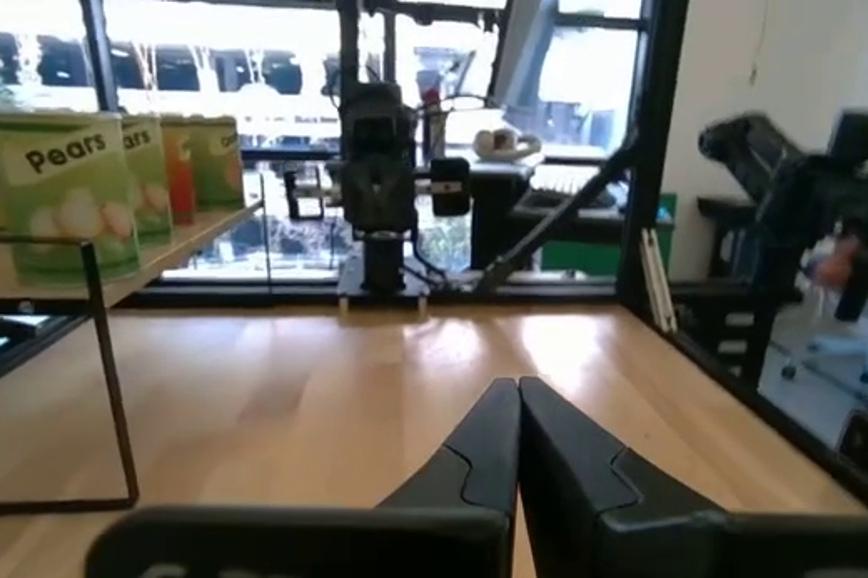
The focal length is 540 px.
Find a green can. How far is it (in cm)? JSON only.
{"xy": [144, 141], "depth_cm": 40.8}
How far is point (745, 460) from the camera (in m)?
0.435
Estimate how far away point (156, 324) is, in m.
0.658
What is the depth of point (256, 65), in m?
2.788
